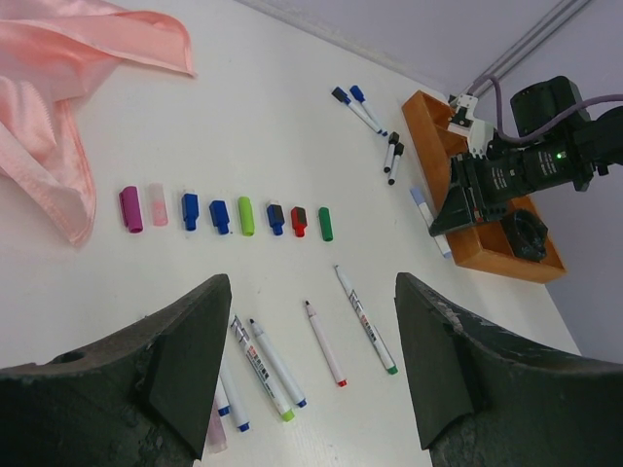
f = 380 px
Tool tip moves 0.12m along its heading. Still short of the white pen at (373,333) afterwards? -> No
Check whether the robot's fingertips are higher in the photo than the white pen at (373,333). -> Yes.
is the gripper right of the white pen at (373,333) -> No
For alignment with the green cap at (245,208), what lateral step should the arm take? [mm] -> 69mm left.
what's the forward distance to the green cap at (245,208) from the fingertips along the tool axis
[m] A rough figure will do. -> About 0.19m, forward only.
